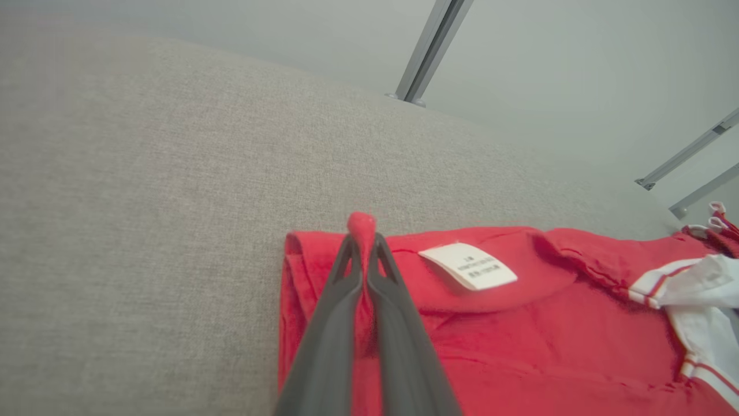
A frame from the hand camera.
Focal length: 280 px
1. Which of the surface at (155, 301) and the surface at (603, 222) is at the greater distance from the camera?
The surface at (603, 222).
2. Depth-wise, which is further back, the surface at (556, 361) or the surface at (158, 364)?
The surface at (556, 361).
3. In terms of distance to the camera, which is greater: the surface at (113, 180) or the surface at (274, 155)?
The surface at (274, 155).
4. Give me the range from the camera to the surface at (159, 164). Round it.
16 cm.
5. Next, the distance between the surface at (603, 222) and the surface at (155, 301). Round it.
41 cm.
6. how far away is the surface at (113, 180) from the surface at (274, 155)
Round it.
9 cm.
